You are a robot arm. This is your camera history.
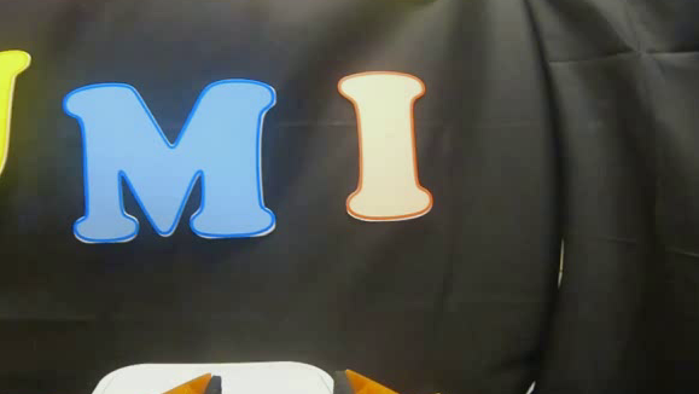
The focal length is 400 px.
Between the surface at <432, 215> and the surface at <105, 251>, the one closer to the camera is the surface at <105, 251>.
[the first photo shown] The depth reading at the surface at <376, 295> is 679mm.
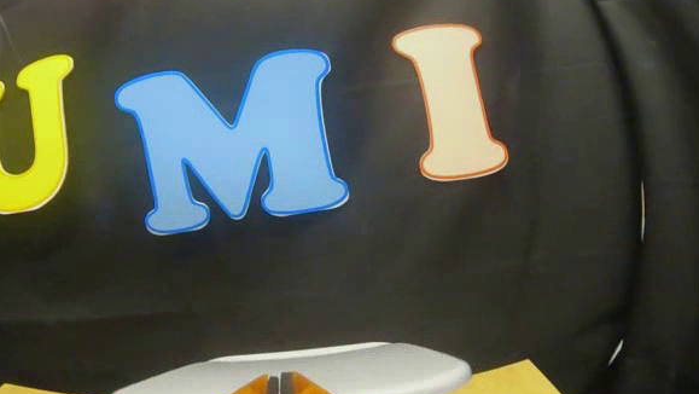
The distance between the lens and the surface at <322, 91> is 577mm.
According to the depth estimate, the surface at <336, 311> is 613mm from the camera.
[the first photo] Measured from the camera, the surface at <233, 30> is 581mm away.
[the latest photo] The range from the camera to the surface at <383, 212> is 612mm.
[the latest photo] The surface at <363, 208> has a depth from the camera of 606mm.
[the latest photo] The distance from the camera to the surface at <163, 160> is 543mm.
